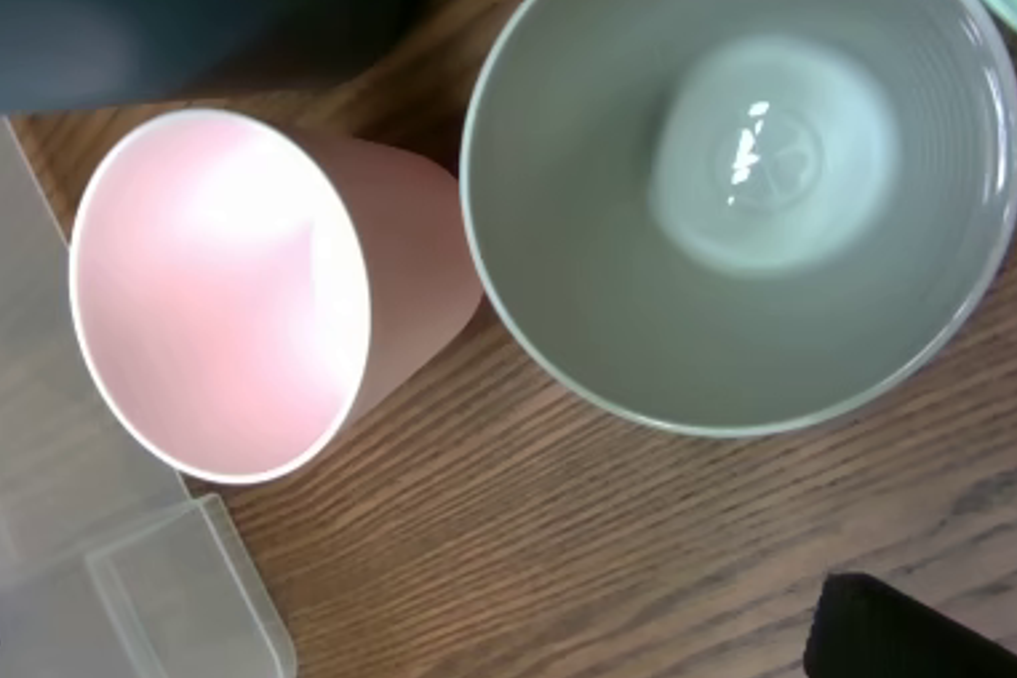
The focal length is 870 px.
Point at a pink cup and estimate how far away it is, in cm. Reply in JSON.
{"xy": [273, 276], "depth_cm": 22.4}
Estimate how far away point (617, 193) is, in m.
0.196
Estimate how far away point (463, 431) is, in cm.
24.4
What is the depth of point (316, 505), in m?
0.273
